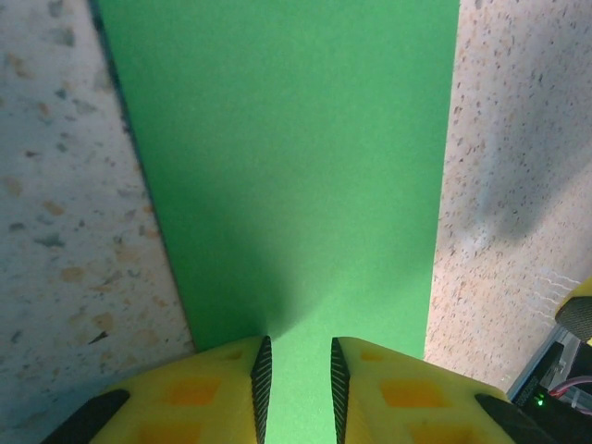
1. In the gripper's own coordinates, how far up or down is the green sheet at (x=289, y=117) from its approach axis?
Up 5.8 centimeters.
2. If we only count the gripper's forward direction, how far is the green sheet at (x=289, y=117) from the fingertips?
Approximately 1.1 centimeters.
